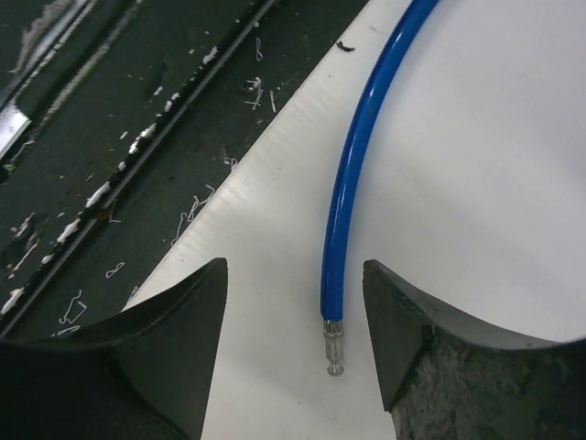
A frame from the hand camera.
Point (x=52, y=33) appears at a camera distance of seventeen centimetres.
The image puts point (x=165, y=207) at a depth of nineteen centimetres.
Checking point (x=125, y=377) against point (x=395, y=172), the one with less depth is point (x=125, y=377).
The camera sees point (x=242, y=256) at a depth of nineteen centimetres.
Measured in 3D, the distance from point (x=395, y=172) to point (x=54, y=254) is nineteen centimetres.
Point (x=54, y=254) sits eighteen centimetres from the camera.
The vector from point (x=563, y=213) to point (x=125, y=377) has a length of twenty-four centimetres.
